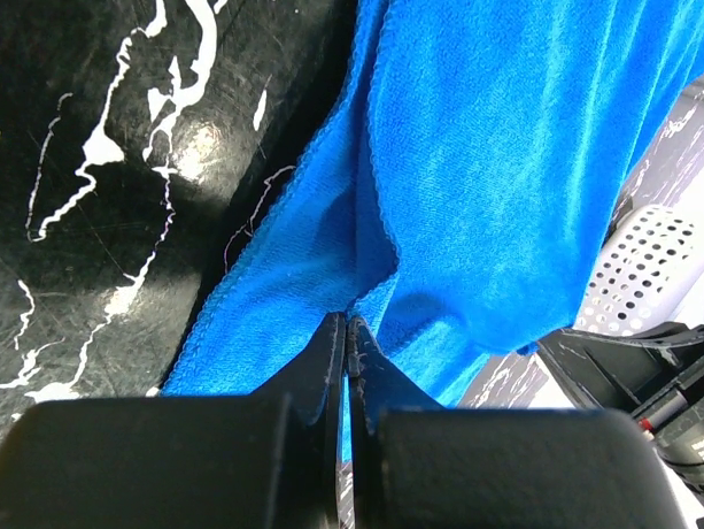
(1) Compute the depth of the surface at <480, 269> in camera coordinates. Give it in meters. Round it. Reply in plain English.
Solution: The surface at <480, 269> appears at a camera distance of 0.24 meters.
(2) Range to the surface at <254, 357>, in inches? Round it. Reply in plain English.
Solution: The z-distance from the camera to the surface at <254, 357> is 6 inches.
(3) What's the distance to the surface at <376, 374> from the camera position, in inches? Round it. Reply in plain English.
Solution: The surface at <376, 374> appears at a camera distance of 4 inches.
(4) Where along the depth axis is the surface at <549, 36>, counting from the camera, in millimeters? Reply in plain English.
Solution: The camera sees the surface at <549, 36> at a depth of 170 millimeters.
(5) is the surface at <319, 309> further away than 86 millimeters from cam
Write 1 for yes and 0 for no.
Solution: 1
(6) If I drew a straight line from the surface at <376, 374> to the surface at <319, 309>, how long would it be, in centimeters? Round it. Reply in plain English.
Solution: The surface at <376, 374> and the surface at <319, 309> sit about 8 centimeters from each other.
